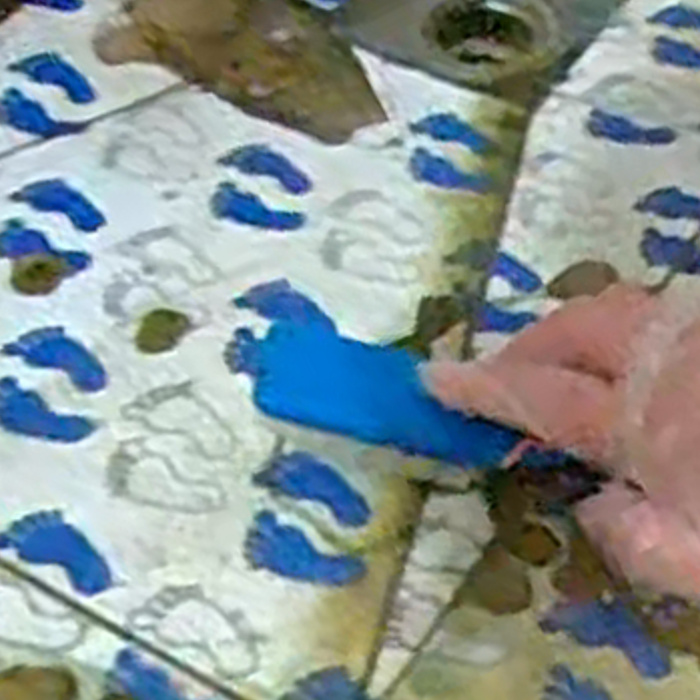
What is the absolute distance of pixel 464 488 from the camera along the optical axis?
18.37 inches

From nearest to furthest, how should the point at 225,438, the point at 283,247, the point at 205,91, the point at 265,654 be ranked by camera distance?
1. the point at 265,654
2. the point at 225,438
3. the point at 283,247
4. the point at 205,91

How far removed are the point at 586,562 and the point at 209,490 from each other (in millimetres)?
116

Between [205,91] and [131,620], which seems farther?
[205,91]

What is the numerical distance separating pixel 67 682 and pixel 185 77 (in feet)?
0.95

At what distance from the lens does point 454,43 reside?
0.66 metres

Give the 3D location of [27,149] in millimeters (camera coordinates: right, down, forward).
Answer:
(-124, -78, 586)

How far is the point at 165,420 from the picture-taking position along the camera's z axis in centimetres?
49.1

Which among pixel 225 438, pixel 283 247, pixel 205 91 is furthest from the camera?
pixel 205 91

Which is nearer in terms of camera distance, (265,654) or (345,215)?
(265,654)

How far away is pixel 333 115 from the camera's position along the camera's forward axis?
24.23 inches

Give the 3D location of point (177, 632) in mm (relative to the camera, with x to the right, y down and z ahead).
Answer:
(-48, 79, 436)

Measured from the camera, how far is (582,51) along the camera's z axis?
643 millimetres

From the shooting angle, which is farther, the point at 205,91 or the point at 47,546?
the point at 205,91

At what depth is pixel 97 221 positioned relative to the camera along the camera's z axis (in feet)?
1.82

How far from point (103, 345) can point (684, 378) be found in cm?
19.5

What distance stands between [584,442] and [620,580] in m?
0.04

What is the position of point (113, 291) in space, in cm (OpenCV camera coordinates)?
(-8.2, -2.1, 53.1)

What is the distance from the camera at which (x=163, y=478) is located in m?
0.47

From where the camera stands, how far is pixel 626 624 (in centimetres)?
43.4

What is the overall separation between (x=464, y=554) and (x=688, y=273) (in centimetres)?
14.6

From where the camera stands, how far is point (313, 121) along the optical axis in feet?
2.01

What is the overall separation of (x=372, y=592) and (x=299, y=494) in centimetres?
4.2
